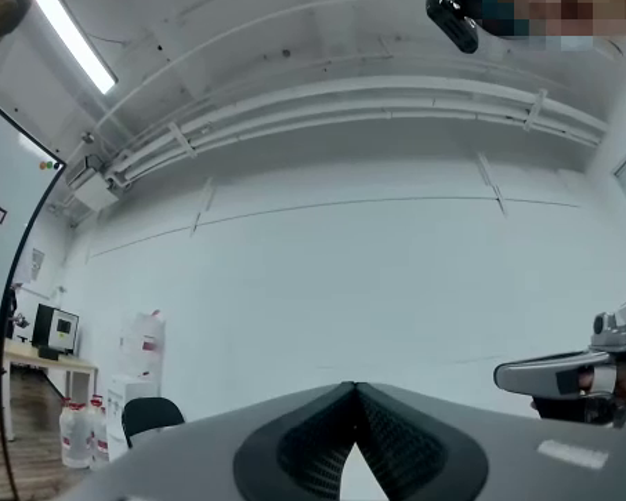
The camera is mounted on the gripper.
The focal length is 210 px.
**Question:** What's the distance to point [239, 192] from the camera position (meters)? Just the number.
**Answer:** 1.81

**Question:** Determine whether point [322, 320] is positioned farther from the camera than point [293, 192].
**Answer:** no

**Question:** Give the depth of point [492, 260] relative to the camera. I need it in meters. Just the number.
**Answer:** 0.97

**Question:** What is the depth value of point [317, 285] (meters)? Just the number.
**Answer:** 1.19

